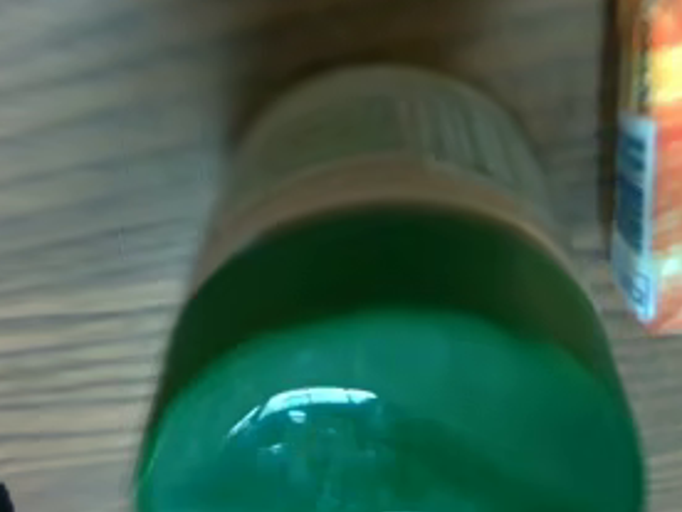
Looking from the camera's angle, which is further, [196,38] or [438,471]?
[196,38]

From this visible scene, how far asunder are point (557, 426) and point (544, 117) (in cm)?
8.5

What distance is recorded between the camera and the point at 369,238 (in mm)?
101

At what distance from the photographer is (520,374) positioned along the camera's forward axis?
9.3cm

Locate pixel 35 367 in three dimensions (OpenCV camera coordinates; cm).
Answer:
(-7.3, 2.7, 20.4)

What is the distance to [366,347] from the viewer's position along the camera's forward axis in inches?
3.61

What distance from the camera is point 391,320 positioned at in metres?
0.09

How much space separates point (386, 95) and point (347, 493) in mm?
73

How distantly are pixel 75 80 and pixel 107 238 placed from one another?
3.7 centimetres

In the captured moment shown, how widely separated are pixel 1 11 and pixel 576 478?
0.13 m

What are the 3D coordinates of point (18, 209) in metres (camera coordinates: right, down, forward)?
(-0.068, -0.010, 0.180)

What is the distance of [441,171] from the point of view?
11.7 centimetres

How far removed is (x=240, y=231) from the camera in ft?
0.39

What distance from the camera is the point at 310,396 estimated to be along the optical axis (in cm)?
9.5

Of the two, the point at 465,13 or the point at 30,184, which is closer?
the point at 465,13

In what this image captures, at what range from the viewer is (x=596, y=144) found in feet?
0.55

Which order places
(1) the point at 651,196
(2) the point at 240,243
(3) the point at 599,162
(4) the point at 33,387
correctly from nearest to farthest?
(2) the point at 240,243
(1) the point at 651,196
(3) the point at 599,162
(4) the point at 33,387

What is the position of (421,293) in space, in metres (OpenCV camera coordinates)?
(0.010, 0.004, 0.093)

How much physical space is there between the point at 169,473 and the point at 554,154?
0.11m

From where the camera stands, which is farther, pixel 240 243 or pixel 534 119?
pixel 534 119

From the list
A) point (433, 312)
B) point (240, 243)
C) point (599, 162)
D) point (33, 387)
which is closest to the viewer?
point (433, 312)

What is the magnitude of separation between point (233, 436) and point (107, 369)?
114 mm

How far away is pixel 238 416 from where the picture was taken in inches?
3.82
